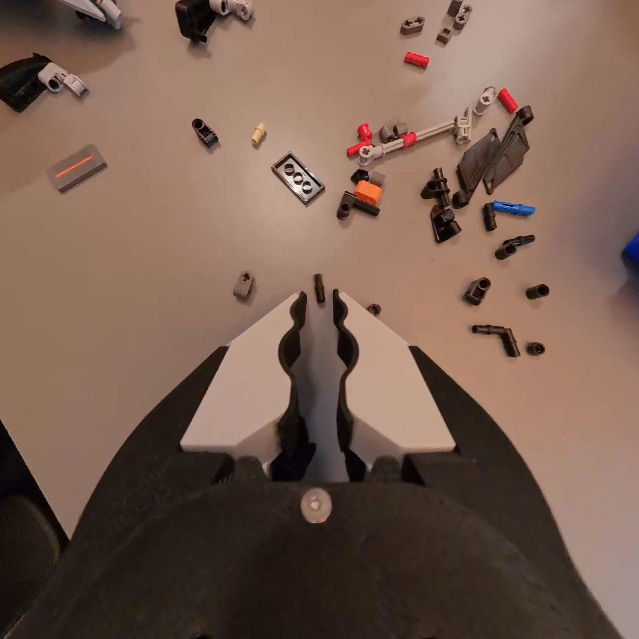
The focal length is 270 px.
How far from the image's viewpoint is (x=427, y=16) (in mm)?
181

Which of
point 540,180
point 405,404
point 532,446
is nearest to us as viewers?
point 405,404

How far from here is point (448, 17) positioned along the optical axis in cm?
18.1

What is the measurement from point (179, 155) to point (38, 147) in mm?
89

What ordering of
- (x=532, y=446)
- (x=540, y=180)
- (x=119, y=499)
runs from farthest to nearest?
1. (x=540, y=180)
2. (x=532, y=446)
3. (x=119, y=499)

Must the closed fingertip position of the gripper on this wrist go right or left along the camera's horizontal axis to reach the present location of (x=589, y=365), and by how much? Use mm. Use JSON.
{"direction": "right", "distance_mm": 152}

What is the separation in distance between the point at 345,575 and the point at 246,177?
18.5cm

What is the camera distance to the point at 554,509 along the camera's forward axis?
0.463ft

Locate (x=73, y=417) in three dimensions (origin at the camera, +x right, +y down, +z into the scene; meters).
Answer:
(-0.135, 0.054, 0.147)

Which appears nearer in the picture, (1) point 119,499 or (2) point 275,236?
(1) point 119,499

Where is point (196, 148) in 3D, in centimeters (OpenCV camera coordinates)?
(-7.8, -10.8, 16.9)

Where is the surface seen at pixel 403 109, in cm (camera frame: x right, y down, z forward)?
(5.4, -13.5, 17.2)

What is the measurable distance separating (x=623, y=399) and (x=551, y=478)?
61mm

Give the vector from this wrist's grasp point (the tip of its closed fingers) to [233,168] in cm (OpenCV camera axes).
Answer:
(-5.4, -7.9, 1.4)

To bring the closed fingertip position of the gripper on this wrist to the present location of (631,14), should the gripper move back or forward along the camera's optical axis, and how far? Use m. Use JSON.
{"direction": "forward", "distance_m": 0.029}

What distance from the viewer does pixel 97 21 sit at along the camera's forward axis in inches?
7.08

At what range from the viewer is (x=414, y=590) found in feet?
0.131

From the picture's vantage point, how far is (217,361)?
8.6cm

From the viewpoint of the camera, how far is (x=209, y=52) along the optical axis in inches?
6.98

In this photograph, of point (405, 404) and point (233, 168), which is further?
point (233, 168)

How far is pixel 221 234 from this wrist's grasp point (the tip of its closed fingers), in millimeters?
70

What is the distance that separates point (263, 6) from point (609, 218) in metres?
0.263

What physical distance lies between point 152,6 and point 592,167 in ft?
1.006

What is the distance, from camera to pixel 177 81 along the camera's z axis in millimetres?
174

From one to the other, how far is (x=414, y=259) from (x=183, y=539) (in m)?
0.157

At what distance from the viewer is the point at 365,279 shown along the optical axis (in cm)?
15.8
